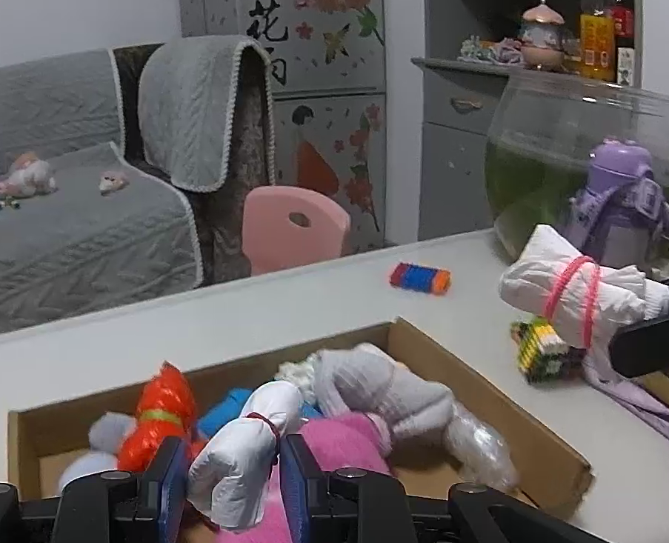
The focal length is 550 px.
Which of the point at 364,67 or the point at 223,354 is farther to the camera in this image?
the point at 364,67

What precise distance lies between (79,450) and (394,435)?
230 millimetres

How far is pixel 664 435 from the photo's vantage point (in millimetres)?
408

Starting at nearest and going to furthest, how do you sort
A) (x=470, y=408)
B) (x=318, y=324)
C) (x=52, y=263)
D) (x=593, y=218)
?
(x=470, y=408), (x=593, y=218), (x=318, y=324), (x=52, y=263)

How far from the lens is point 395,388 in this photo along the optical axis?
35.9cm

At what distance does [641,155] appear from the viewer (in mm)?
444

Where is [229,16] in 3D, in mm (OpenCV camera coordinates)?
(-264, -711, 1405)

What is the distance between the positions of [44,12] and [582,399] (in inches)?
69.93

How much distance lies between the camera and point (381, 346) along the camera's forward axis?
0.479 metres

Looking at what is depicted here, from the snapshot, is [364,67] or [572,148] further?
[364,67]

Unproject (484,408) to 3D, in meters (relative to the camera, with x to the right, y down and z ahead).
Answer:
(0.112, 0.097, 0.387)

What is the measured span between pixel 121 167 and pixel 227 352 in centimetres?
108.9

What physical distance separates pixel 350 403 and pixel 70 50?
166.0 centimetres

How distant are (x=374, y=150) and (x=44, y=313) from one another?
1097 mm

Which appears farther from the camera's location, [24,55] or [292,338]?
[24,55]

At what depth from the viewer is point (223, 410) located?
35.2cm

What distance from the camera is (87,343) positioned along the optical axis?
0.515 m

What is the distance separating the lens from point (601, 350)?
192mm

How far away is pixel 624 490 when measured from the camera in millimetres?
352

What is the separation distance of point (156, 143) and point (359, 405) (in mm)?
1223

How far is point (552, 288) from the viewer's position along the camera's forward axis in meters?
0.198

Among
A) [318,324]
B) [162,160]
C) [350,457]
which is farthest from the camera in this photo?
[162,160]

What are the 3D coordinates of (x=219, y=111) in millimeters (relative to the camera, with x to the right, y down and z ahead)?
(-245, -359, 1182)
